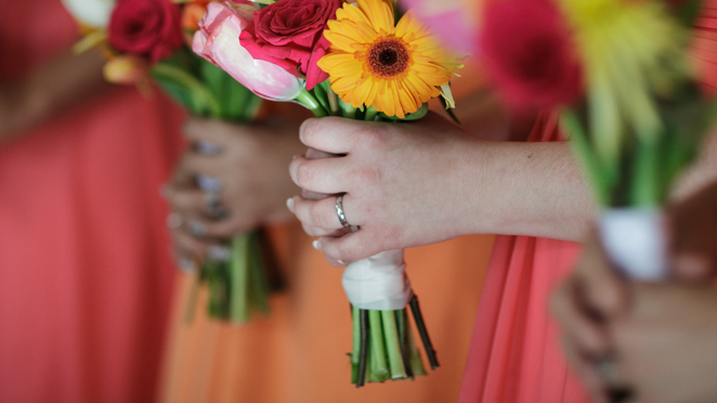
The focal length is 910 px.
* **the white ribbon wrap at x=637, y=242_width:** 4.3cm
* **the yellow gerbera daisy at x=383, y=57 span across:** 8.3cm
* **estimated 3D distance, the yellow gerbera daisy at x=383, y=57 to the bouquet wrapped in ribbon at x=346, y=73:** 2.6cm
